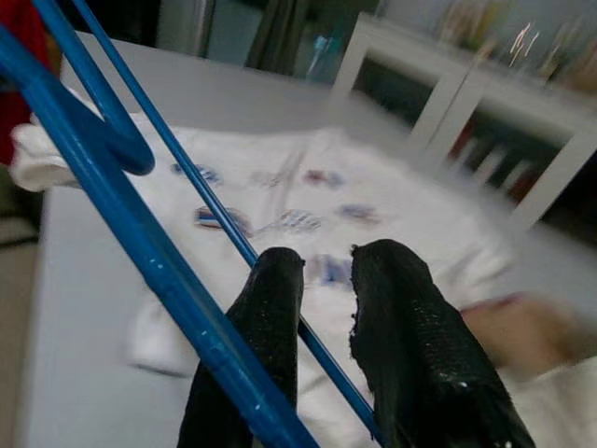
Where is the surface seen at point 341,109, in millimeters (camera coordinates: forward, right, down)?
(883, 103, -263)

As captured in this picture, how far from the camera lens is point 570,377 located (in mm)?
234

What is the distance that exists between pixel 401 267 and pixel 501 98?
112.9cm

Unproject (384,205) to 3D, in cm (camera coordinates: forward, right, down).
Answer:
(52.2, 12.0, -2.1)

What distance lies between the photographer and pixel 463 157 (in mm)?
1173

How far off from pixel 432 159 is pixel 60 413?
2.696ft

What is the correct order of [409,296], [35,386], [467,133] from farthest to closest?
[467,133] → [35,386] → [409,296]

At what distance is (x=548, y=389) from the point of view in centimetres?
24.1

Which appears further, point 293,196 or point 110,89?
point 293,196

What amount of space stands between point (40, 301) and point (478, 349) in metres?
0.263

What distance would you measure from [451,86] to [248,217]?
935 millimetres

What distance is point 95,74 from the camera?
9.2 centimetres

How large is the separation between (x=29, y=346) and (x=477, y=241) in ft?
1.659

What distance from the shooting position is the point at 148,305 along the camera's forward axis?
0.248 meters

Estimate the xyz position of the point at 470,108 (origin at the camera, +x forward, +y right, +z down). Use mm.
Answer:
(1070, 495, -322)

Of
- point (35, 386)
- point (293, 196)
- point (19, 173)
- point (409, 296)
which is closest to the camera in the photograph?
point (409, 296)

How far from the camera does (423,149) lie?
0.858m

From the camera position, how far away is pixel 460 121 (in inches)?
43.20

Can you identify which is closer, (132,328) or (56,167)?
(132,328)

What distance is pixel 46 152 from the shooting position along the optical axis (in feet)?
1.145

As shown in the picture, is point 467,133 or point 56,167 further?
point 467,133

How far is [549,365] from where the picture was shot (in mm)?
242

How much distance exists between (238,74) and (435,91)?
1.958 ft
